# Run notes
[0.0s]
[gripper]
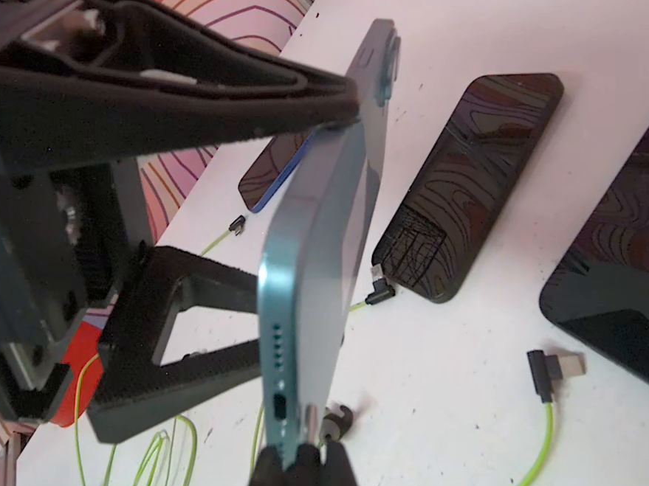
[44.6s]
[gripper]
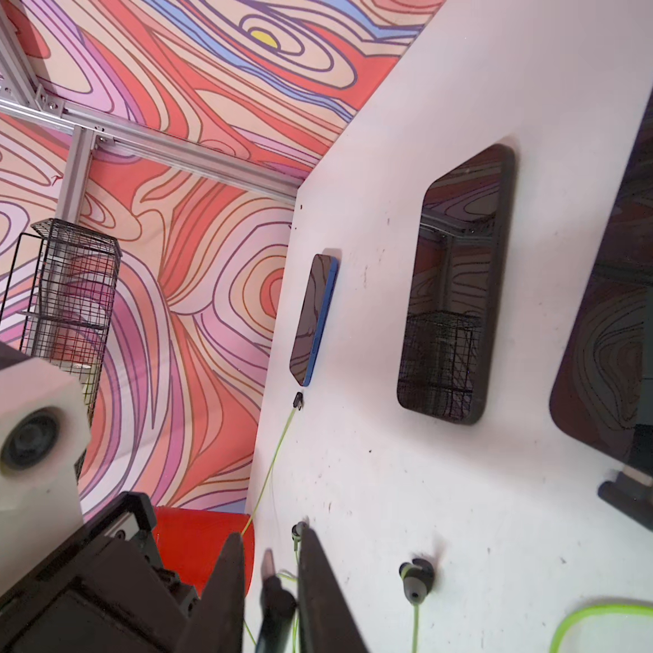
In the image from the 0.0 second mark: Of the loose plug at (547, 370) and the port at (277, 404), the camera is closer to the port.
